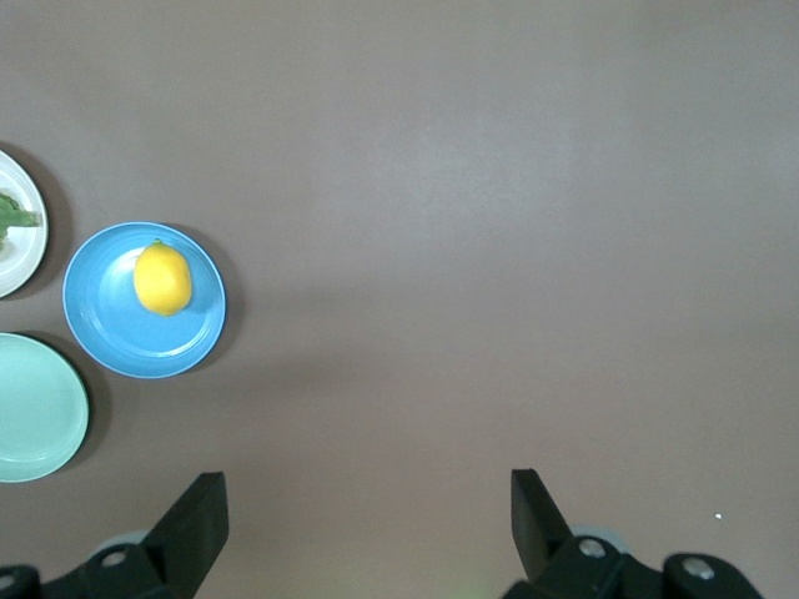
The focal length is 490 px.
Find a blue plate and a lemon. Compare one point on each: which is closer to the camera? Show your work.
Blue plate: pixel (134, 342), depth ~ 62.6 cm
Lemon: pixel (162, 277), depth ~ 55.5 cm
Comparison: 55.5 < 62.6
Closer: lemon
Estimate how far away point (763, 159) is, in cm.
63.4
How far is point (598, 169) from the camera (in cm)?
62.8
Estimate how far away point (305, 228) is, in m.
0.626
